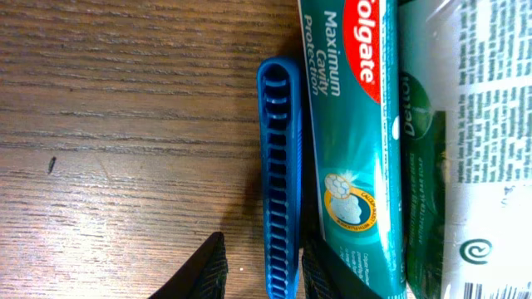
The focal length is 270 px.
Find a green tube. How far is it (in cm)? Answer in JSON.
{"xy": [347, 27], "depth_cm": 5.5}
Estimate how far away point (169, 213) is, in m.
0.095
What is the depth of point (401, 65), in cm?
6.0
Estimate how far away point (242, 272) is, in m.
0.105
